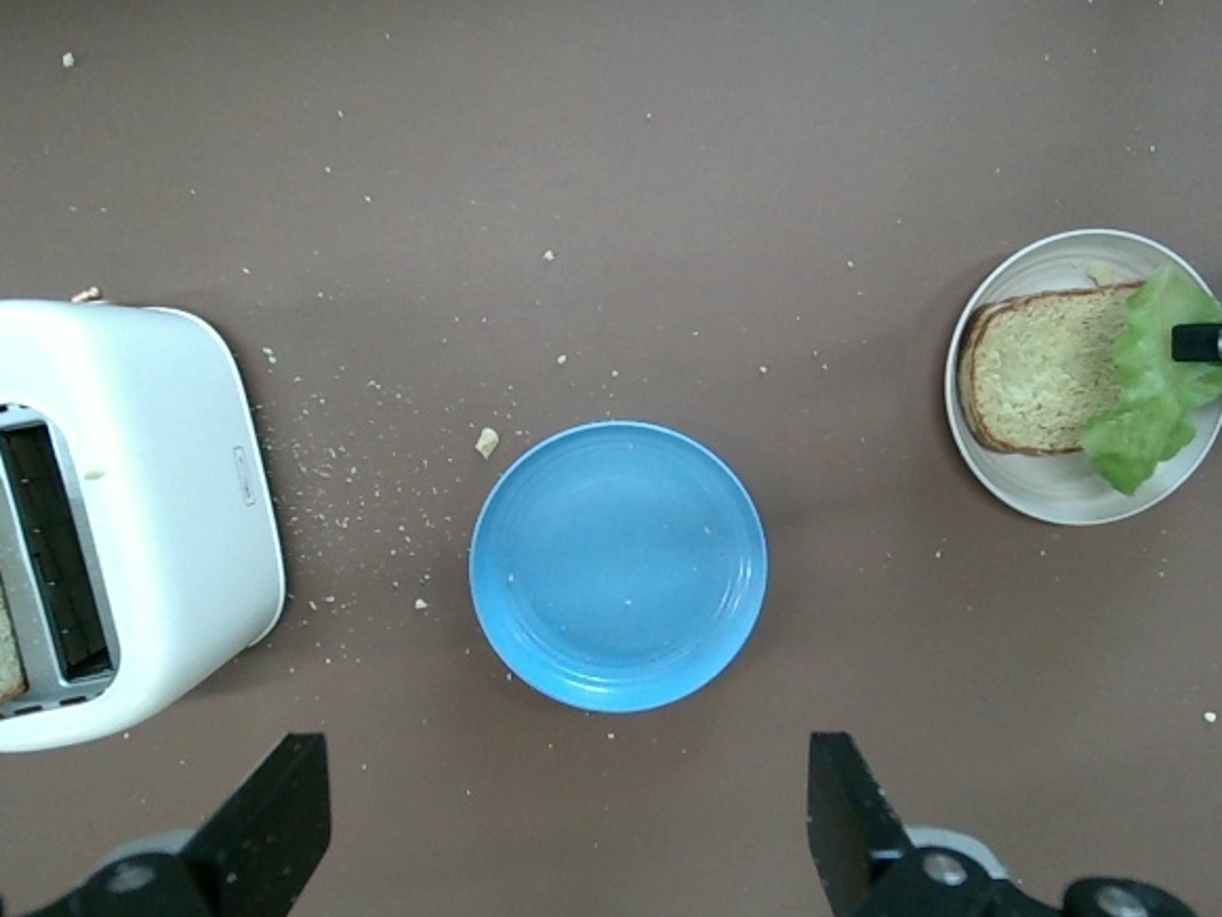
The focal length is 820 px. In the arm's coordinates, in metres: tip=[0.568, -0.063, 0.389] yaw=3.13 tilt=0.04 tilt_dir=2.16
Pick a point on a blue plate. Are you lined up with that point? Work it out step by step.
Blue plate: pixel (619, 543)
Where the gripper would land: (594, 464)
Error right in the image ≈ 0.016 m
Error up in the image ≈ -0.055 m
Image right, in the arm's axes = (cos(yaw), sin(yaw)) = (cos(3.13), sin(3.13)) = (-1.000, 0.012)
Image up, in the arm's axes = (-sin(yaw), cos(yaw)) = (-0.012, -1.000)
Move = error right · image right + error up · image up = 0.016 · (-1.000, 0.012) + (-0.055) · (-0.012, -1.000) = (-0.015, 0.055) m
New position = tip + move = (0.568, -0.063) + (-0.015, 0.055) = (0.553, -0.008) m
Distance to move = √((-0.015)² + 0.055²) = 0.057 m
Lined up (within 0.02 m)? 0.057 ≥ 0.02, so no
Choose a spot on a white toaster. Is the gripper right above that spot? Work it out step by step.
White toaster: pixel (99, 421)
Where the gripper would land: (594, 464)
Error right in the image ≈ -0.233 m
Error up in the image ≈ 0.049 m
Image right, in the arm's axes = (cos(yaw), sin(yaw)) = (cos(3.13), sin(3.13)) = (-1.000, 0.012)
Image up, in the arm's axes = (-sin(yaw), cos(yaw)) = (-0.012, -1.000)
Move = error right · image right + error up · image up = -0.233 · (-1.000, 0.012) + 0.049 · (-0.012, -1.000) = (0.232, -0.052) m
New position = tip + move = (0.568, -0.063) + (0.232, -0.052) = (0.800, -0.115) m
Distance to move = √(0.232² + (-0.052)²) = 0.238 m
Lined up (within 0.02 m)? 0.238 ≥ 0.02, so no
